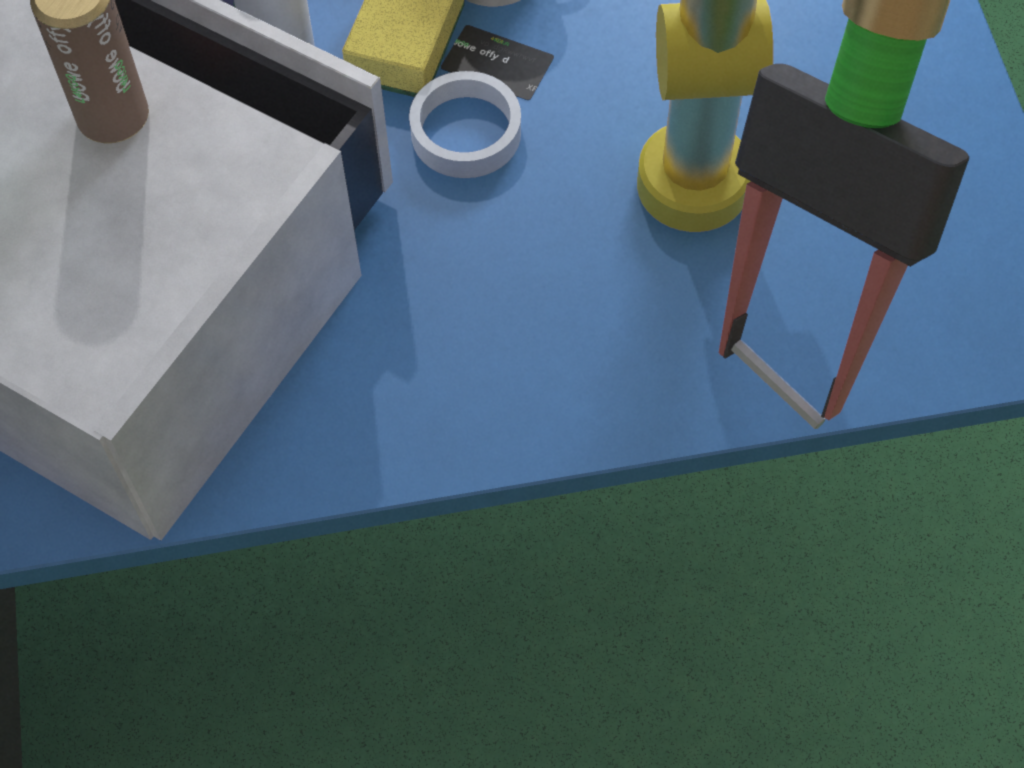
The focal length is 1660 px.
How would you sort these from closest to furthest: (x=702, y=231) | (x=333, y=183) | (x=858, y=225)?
(x=858, y=225), (x=333, y=183), (x=702, y=231)

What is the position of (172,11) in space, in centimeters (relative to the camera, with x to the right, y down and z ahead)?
(-26.8, -29.4, 131.3)

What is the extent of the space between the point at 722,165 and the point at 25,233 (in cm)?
53.6

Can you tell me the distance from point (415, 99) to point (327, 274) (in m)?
0.203

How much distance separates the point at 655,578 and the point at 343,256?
3.458 ft

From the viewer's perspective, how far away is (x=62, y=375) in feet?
3.648

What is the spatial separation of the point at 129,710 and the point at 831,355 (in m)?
1.210

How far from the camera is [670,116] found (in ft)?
4.225

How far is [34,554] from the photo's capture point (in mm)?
1232

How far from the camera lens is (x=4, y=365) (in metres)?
1.116

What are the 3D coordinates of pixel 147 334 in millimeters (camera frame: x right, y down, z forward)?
(-247, -34, 1126)

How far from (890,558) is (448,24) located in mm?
1123

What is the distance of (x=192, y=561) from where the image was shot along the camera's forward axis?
7.370ft

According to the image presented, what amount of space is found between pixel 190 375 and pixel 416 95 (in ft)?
1.225

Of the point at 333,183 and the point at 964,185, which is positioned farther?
the point at 964,185

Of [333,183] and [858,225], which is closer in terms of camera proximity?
[858,225]

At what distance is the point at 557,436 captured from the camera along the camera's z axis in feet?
4.182

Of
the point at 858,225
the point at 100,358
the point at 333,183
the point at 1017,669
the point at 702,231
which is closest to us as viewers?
the point at 858,225

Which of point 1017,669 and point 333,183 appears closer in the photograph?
point 333,183

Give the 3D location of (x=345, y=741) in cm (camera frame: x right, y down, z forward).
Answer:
(-21.3, 45.7, 212.8)

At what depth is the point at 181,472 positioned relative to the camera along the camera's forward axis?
47.71 inches

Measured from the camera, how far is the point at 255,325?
3.957 feet

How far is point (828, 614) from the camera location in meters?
2.203
